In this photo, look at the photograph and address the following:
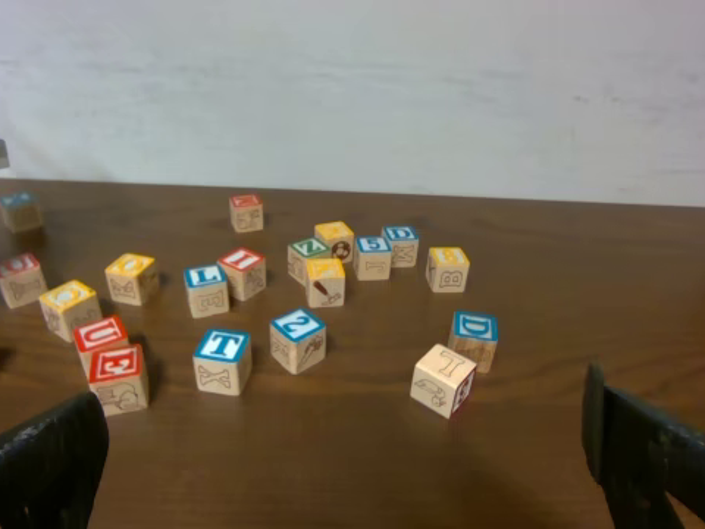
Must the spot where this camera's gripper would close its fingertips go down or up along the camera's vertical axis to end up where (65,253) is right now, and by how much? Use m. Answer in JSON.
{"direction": "up", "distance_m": 0.045}

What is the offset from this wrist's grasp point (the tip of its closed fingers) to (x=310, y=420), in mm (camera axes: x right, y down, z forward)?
(-24, 66, 210)

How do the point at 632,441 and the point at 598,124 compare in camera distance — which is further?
the point at 598,124

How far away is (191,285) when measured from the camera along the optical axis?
14.54 inches

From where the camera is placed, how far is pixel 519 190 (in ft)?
2.08

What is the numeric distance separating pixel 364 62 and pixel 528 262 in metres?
0.29

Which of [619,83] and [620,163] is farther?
[620,163]

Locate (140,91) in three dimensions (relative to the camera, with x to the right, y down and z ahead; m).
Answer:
(-0.251, -0.204, 0.553)

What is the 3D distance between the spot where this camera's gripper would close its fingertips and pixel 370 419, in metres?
0.22

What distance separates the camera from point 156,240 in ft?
1.60

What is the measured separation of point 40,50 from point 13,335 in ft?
1.18

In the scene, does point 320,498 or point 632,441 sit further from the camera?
point 320,498

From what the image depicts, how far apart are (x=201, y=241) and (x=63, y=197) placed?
0.21m

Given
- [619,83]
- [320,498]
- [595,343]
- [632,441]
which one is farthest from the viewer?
[619,83]

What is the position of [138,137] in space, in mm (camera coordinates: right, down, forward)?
(-264, -157, 580)

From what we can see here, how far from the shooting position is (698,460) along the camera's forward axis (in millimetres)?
69

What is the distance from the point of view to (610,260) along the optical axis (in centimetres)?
51.0

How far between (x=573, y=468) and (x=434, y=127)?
16.49 inches

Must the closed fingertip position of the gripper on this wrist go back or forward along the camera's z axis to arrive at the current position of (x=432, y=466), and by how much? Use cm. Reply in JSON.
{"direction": "forward", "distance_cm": 18.7}

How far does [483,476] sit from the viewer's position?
0.28 metres

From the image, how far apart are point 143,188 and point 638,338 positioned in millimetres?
562

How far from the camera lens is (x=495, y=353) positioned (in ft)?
1.22

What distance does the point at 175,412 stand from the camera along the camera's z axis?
0.30 metres

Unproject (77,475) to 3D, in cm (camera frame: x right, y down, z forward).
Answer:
(-4.8, 3.7, 8.1)

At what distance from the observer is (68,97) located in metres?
0.55

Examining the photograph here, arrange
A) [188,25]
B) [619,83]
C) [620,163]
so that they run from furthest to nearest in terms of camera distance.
[620,163], [619,83], [188,25]

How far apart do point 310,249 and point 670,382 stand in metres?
0.30
